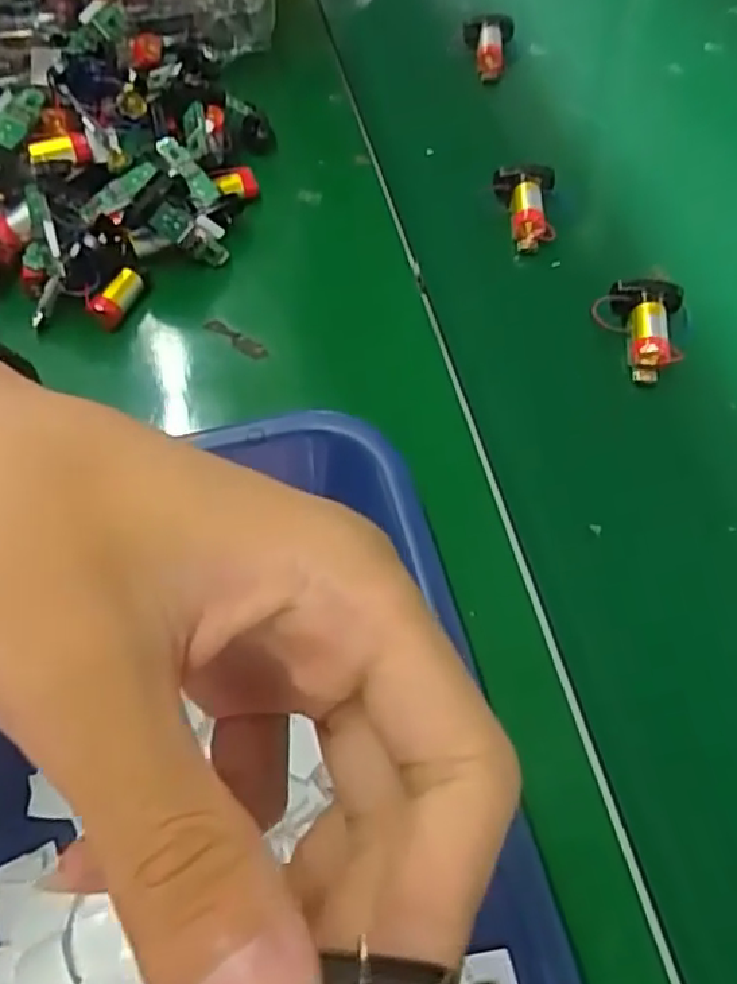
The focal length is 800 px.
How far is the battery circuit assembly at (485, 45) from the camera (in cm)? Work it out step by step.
Opposite edges: (488, 15), (488, 85)
True size ≈ 4.5 cm
Apparent size = 85 - 15 = 70 px
Distance = focal length * true size / apparent size = 800 * 4.5 / 70 = 51.4 cm
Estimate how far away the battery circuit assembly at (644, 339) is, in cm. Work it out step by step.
Opposite edges: (637, 278), (637, 386)
True size ≈ 5.0 cm
Apparent size = 386 - 278 = 108 px
Distance = focal length * true size / apparent size = 800 * 5.0 / 108 = 37.0 cm
